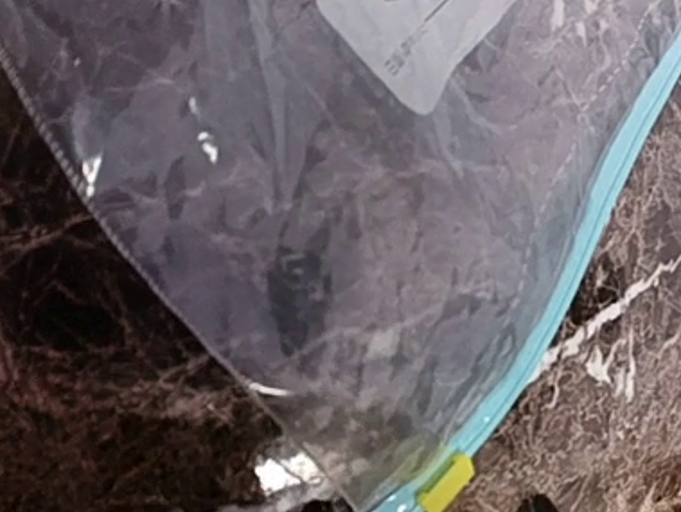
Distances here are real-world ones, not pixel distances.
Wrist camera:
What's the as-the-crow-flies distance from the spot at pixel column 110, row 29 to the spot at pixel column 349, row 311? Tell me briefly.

Straight line: 6.4 centimetres.

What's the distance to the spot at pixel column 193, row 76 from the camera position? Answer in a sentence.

That's 8.9 centimetres.

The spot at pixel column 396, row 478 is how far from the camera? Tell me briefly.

Somewhere near 12.0 centimetres.

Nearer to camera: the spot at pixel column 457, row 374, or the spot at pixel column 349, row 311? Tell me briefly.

Looks like the spot at pixel column 349, row 311.

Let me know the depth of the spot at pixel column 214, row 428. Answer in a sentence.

That's 9.7 centimetres.

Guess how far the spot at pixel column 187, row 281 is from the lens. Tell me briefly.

9.2 centimetres or so.

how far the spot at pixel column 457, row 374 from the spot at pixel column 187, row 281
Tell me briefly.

About 6.8 centimetres apart.

